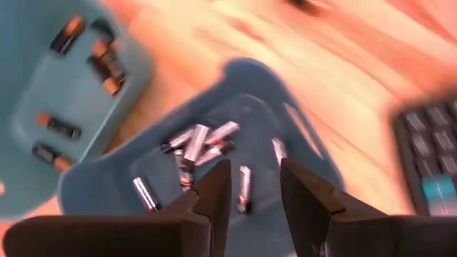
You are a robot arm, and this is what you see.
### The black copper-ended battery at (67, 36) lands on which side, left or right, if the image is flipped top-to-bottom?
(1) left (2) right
1

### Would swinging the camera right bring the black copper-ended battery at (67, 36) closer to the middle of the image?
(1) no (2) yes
1

